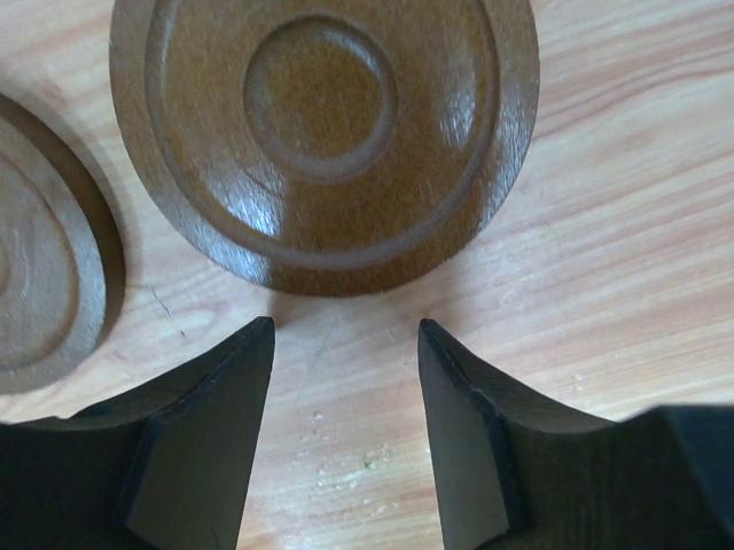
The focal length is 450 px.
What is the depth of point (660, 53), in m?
0.115
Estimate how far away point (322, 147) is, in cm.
12.2
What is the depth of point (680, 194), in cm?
12.8
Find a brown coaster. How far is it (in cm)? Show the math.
Pixel: (329, 143)
Edges: (127, 147), (526, 147)
Apparent size = 526 − 127 = 399 px
True size ≈ 11.0 cm
Depth = focal length × true size ÷ apparent size = 450 × 11.0 ÷ 399 = 12.4 cm
